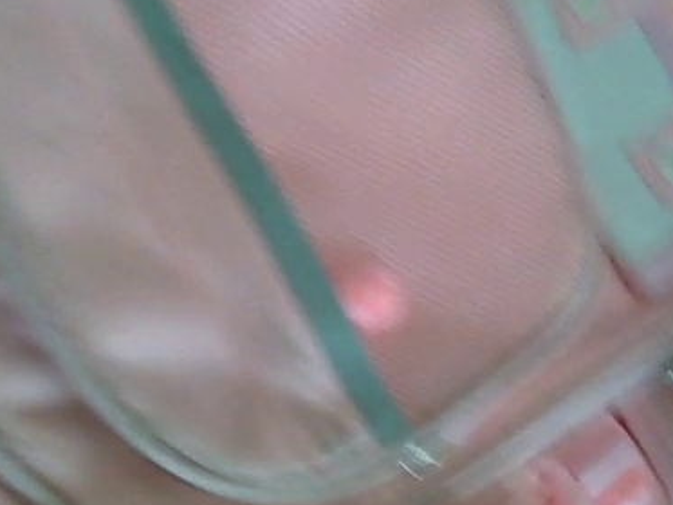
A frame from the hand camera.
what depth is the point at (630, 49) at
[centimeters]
Around 22.3 cm.

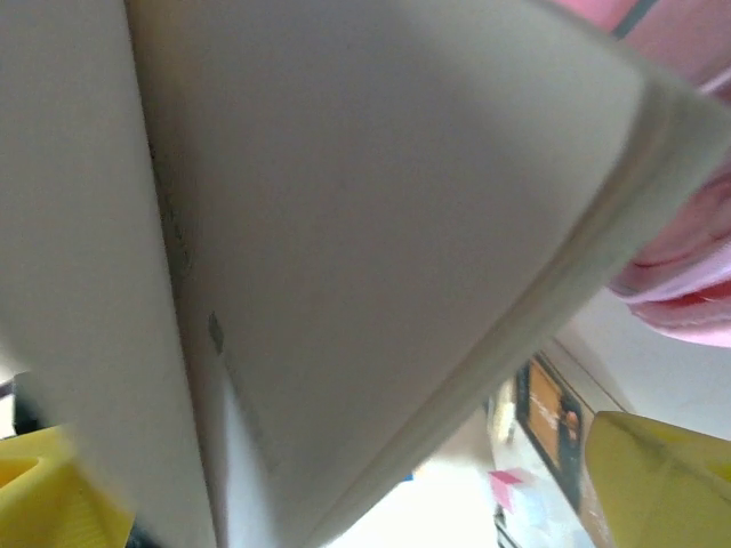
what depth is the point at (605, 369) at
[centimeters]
Around 36.1 cm.

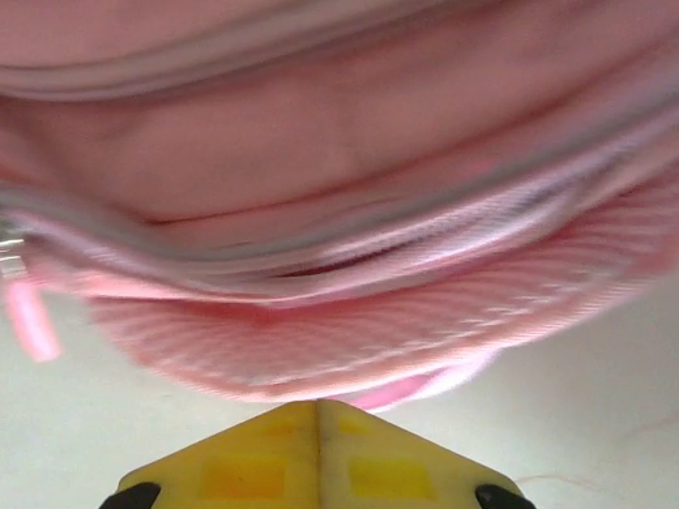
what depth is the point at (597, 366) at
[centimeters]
Around 15.9 cm.

